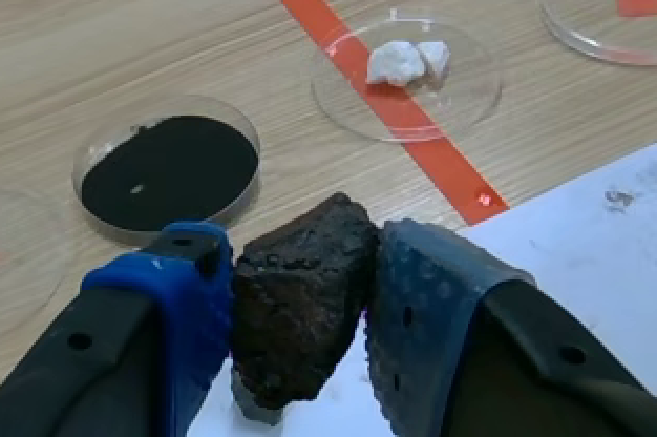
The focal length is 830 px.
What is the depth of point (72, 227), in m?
0.370
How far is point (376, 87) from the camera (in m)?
0.398
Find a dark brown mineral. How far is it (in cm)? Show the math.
Position in the image: (305, 276)
Opposite edges: (235, 273), (355, 323)
Span in pixels = √((355 − 235)² + (323 − 273)²) = 130 px
True span ≈ 2.2 cm
Distance from the camera = focal length × true span / span in pixels = 830 × 2.2 / 130 = 14.0 cm
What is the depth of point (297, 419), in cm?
29.8
